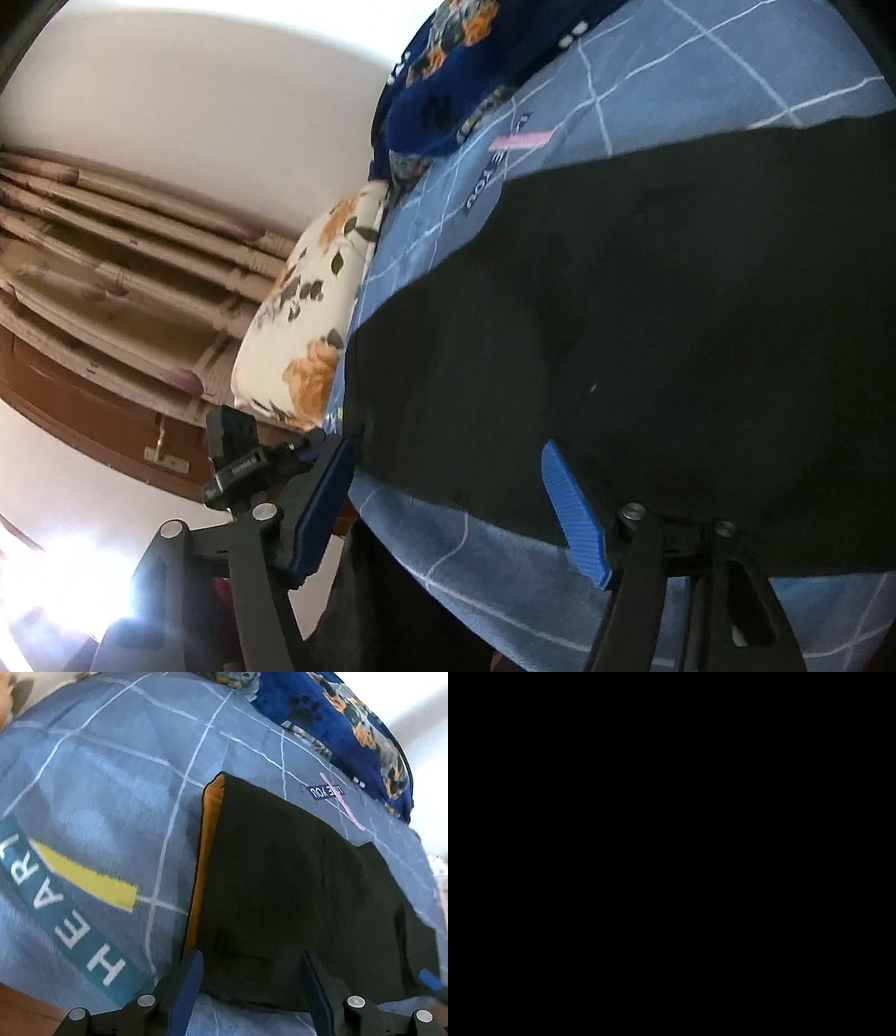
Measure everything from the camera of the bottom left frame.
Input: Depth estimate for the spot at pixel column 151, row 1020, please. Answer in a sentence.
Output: In this image, the depth of the spot at pixel column 151, row 1020 is roughly 2.4 inches.
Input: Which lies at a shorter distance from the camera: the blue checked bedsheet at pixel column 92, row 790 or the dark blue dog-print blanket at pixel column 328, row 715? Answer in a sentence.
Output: Comparing the blue checked bedsheet at pixel column 92, row 790 and the dark blue dog-print blanket at pixel column 328, row 715, the smaller distance from the camera belongs to the blue checked bedsheet.
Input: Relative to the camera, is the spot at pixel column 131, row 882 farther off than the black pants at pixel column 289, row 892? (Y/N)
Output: N
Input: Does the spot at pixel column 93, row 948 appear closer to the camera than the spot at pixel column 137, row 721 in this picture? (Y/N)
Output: Y
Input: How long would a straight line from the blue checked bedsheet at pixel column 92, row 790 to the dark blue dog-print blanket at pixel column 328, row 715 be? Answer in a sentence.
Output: The estimated distance from the dark blue dog-print blanket at pixel column 328, row 715 to the blue checked bedsheet at pixel column 92, row 790 is 18.1 inches.
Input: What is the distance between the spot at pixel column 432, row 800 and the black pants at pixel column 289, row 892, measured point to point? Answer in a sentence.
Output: The segment joining the spot at pixel column 432, row 800 and the black pants at pixel column 289, row 892 has a length of 39.2 inches.
